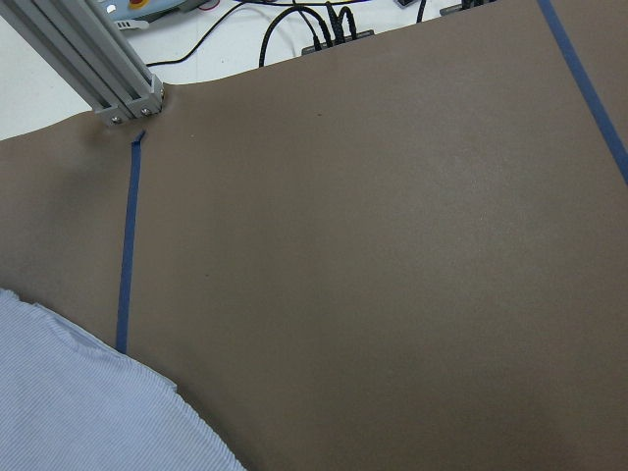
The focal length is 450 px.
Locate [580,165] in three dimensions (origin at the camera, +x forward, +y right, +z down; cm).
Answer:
(33.4, 19.5, -5.1)

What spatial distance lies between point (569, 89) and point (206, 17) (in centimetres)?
53.3

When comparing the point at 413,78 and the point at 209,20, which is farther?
the point at 209,20

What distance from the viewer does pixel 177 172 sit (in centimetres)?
42.4

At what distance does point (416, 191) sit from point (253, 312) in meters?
0.157

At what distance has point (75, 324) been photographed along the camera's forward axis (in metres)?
0.379

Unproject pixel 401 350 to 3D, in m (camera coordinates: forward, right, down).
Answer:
(0.307, 0.059, 0.079)

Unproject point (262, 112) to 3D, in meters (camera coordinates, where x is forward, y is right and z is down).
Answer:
(0.431, -0.050, -0.116)

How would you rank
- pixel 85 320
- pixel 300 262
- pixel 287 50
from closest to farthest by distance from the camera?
pixel 300 262 → pixel 85 320 → pixel 287 50

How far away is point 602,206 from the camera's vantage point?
317 millimetres

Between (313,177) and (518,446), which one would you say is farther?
(313,177)

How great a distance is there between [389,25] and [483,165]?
31.9 cm

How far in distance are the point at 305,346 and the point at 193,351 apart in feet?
0.287

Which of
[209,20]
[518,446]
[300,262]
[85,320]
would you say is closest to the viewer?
[518,446]

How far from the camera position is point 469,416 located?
28.0cm

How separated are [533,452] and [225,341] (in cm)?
21.4

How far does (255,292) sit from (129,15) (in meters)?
0.554

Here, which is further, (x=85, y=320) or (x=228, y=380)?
(x=85, y=320)

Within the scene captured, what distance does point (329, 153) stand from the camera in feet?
1.287

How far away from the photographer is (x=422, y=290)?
321mm

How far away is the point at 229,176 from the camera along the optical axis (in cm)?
40.8

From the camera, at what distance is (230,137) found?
427 millimetres

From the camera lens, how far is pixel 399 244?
1.117 feet
